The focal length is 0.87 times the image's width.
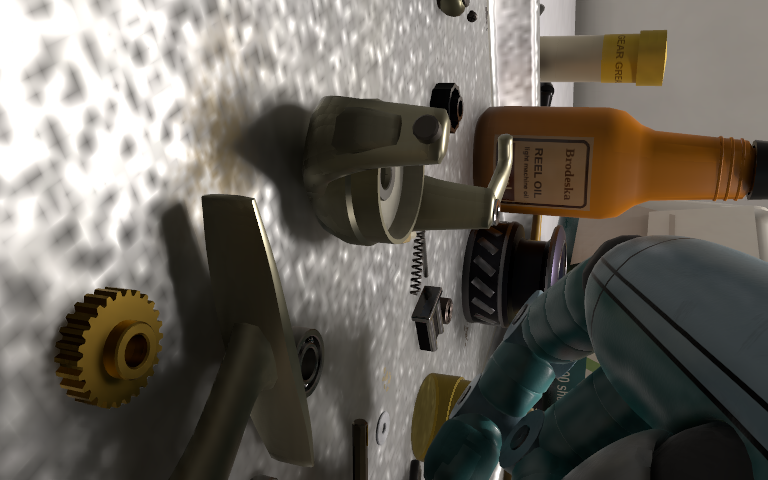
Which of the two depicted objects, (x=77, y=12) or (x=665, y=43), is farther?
(x=665, y=43)

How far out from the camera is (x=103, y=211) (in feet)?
0.314

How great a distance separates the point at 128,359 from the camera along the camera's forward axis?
0.321 feet

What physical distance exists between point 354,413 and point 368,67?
0.098 metres

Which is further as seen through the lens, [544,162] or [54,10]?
[544,162]

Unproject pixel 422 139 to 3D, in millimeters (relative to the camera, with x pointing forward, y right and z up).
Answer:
(125, 7, 19)

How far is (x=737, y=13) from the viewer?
64.3 centimetres

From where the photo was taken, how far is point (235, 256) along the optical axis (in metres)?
0.114

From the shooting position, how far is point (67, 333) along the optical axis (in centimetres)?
9.0

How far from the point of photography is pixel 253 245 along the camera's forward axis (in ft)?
0.367

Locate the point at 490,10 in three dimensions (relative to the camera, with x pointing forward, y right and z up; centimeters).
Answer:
(31.1, 4.9, 10.7)

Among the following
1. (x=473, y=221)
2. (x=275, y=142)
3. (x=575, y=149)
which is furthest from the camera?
(x=575, y=149)

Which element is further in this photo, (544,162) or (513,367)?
(544,162)

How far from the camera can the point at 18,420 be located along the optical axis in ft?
0.280

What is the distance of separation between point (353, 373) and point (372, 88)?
8.0 centimetres

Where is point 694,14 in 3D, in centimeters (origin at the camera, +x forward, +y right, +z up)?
(65.6, 30.5, 22.1)

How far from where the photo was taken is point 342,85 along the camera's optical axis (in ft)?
0.548

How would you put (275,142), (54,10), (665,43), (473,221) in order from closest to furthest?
(54,10), (275,142), (473,221), (665,43)

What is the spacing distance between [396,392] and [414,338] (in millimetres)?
23

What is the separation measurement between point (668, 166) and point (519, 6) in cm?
10.2

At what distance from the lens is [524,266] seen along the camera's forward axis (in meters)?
0.301

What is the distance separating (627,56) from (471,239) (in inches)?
5.35

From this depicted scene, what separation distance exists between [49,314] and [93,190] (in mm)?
18
